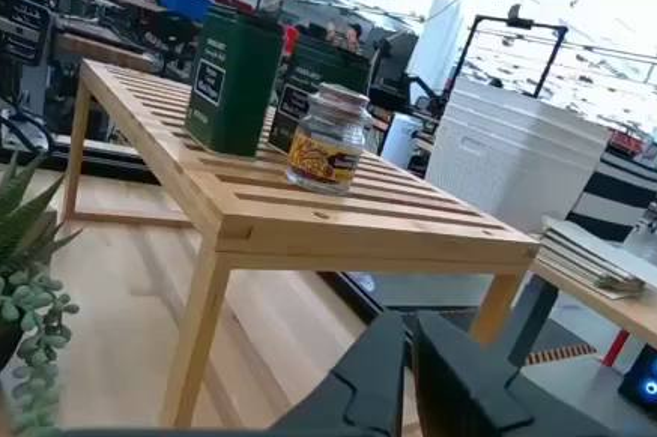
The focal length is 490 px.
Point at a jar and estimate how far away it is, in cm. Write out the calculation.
Pixel: (326, 147)
Edges: (298, 127), (363, 152)
Span in the image = √((363 - 298)² + (152 - 127)²) = 70 px
Physical span ≈ 4.1 cm
Depth = focal length × physical span / span in the image = 490 × 4.1 / 70 = 28.7 cm
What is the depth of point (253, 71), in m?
0.28
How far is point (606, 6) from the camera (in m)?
3.79
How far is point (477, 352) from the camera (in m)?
0.08
